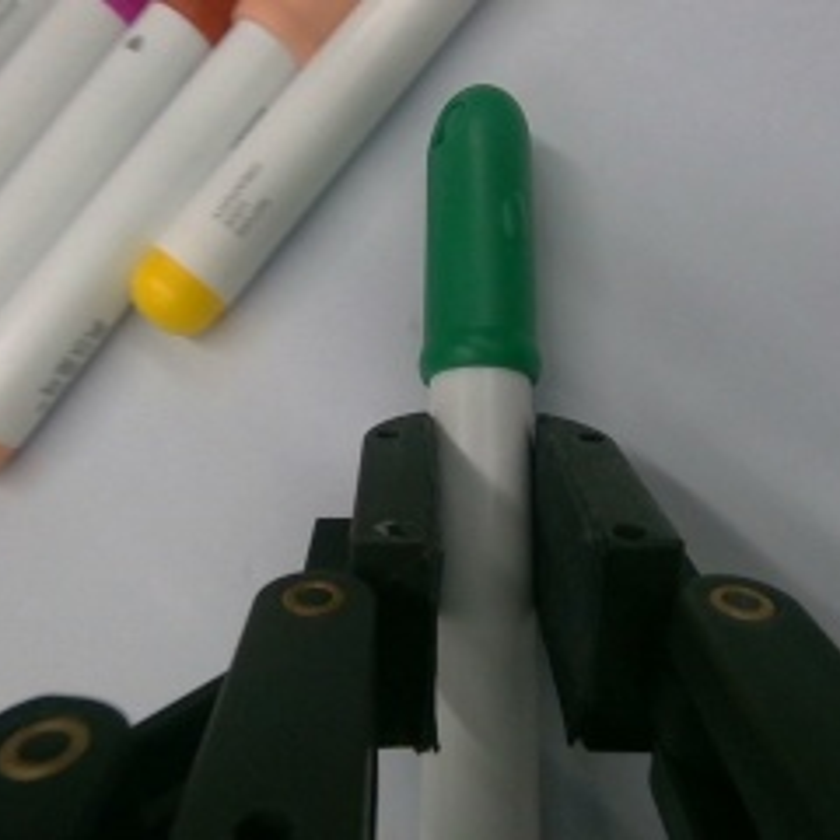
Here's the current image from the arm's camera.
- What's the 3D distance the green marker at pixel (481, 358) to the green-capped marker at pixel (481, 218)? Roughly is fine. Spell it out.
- Two centimetres.
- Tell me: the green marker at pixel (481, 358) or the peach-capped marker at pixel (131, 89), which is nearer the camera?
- The green marker.
